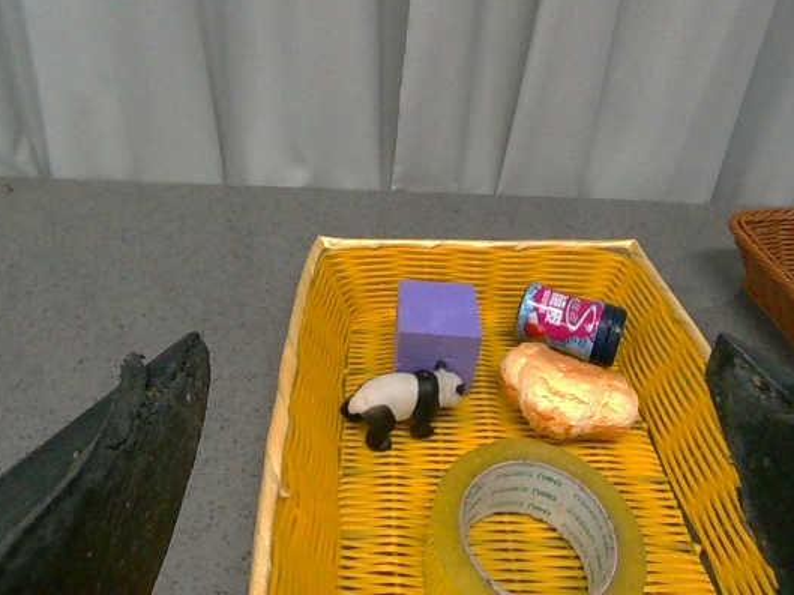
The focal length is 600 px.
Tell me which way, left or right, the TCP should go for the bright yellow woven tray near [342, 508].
left
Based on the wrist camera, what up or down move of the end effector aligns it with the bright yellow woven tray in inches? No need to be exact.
down: 10in
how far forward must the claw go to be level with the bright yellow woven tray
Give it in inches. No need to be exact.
6in
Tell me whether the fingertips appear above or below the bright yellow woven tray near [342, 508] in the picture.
above
